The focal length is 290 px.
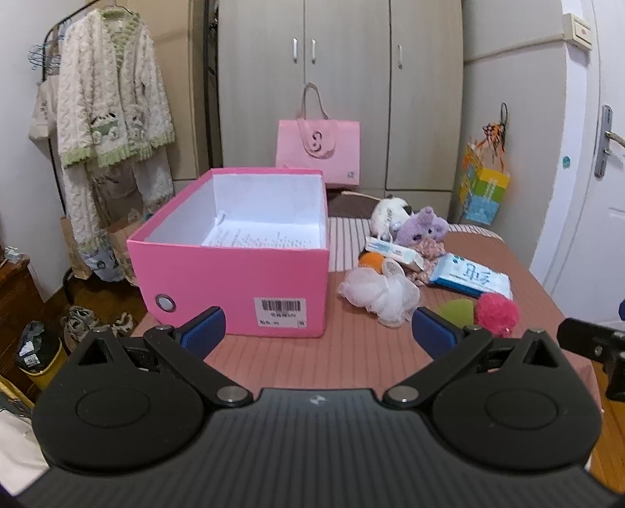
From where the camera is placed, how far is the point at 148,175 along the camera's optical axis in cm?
114.3

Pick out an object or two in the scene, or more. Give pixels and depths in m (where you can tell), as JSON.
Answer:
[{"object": "white plush", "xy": [386, 211], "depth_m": 0.457}, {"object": "open pink box", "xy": [234, 273], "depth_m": 0.252}, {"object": "white mesh puff", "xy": [381, 291]}, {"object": "cardigan", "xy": [111, 105], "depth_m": 0.762}, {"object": "pink pompom", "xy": [496, 312], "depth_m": 0.278}]

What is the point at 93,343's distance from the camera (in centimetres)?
7.0

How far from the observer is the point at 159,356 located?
72 mm

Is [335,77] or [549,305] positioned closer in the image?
[549,305]

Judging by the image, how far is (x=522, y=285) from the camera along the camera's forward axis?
37.8cm

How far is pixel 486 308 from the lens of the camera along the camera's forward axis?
28.8 centimetres

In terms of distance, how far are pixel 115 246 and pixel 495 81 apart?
64.83 inches

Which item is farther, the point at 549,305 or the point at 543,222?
the point at 543,222

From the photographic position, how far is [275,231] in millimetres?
510

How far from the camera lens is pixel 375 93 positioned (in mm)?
1043

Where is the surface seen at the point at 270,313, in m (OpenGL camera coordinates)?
(-0.044, -0.070, -0.274)

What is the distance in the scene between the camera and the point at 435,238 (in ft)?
1.43

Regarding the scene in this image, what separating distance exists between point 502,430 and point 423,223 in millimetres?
386

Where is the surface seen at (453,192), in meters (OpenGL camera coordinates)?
(0.652, 0.232, -1.256)

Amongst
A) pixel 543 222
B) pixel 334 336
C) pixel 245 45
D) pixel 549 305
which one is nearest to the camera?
pixel 334 336

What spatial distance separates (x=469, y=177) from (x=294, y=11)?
91.5 centimetres

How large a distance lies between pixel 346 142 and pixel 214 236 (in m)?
0.71
